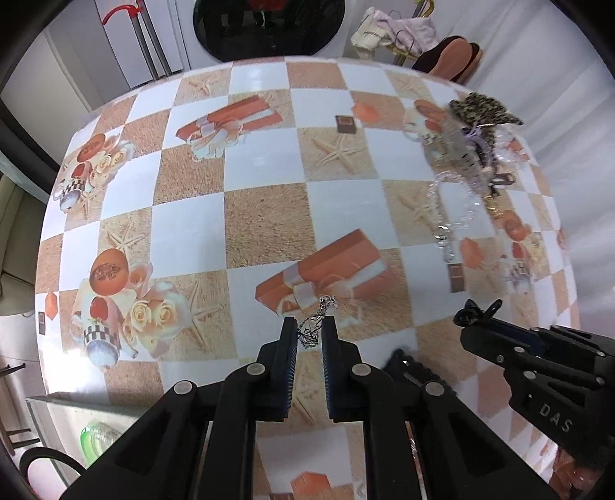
Along the viewing direction, how far away is the spot at (236, 167)? Tell me briefly. Answer: Approximately 18.2 centimetres.
whether the spot at (449, 259) is farther from the viewer than the spot at (174, 350)
(Y/N) Answer: Y
How far from the camera would you say the spot at (144, 321) is? Answer in a sentence. Answer: The camera is 14.6 centimetres from the spot at (144, 321).
Let me know the depth of the spot at (296, 307). Answer in a sentence. Answer: I'd say 16.2 centimetres.
Looking at this photo, what's the depth of the spot at (428, 243)? Tell me briefly. Answer: Maybe 18.5 centimetres.
How far back from the lens is the spot at (410, 186)? Answer in a sentence. Answer: That's 19.7 centimetres.
Measure the straight-line distance from the spot at (428, 243) to the spot at (144, 321). Answer in a sentence. Answer: My estimate is 24.0 centimetres.
